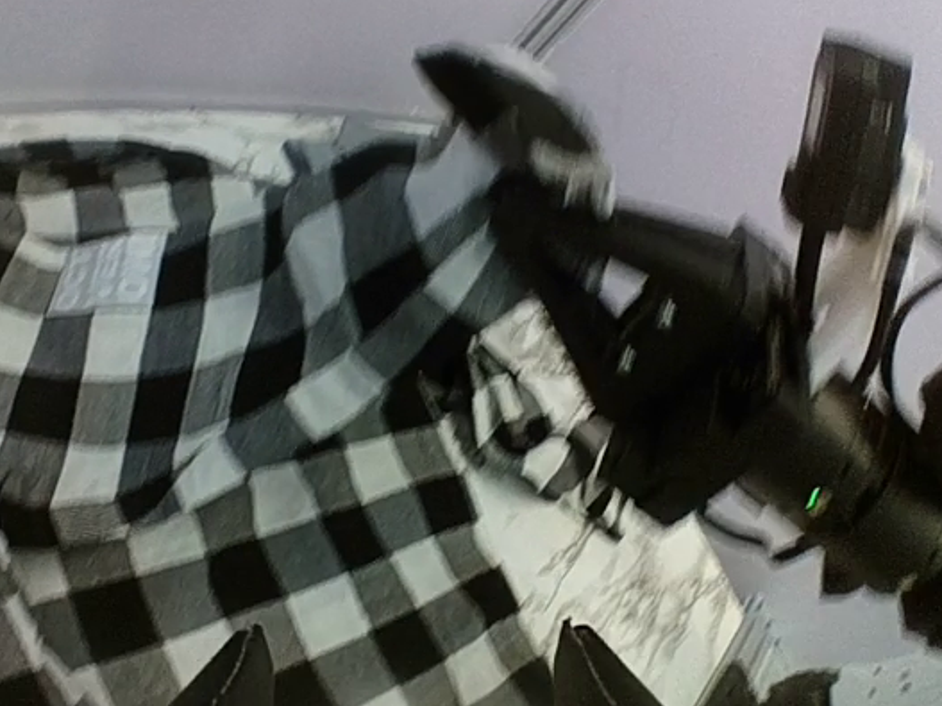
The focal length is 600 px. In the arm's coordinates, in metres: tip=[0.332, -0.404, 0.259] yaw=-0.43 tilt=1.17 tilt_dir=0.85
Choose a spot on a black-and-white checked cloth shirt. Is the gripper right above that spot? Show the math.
Black-and-white checked cloth shirt: at (188, 463)
Spot straight below the gripper: (151, 692)
Error right in the picture ≈ -0.002 m
Error up in the picture ≈ 0.126 m
Picture right, in the arm's axes = (cos(yaw), sin(yaw)) = (cos(-0.43), sin(-0.43)) = (0.909, -0.417)
Picture up, in the arm's axes = (-sin(yaw), cos(yaw)) = (0.417, 0.909)
Move = error right × picture right + error up × picture up = -0.002 × (0.909, -0.417) + 0.126 × (0.417, 0.909) = (0.051, 0.115) m
Goal = tip + move = (0.332, -0.404) + (0.051, 0.115) = (0.383, -0.289) m
Distance to move = √(0.051² + 0.115²) = 0.126 m
Lined up (within 0.02 m)? 0.126 ≥ 0.02, so no
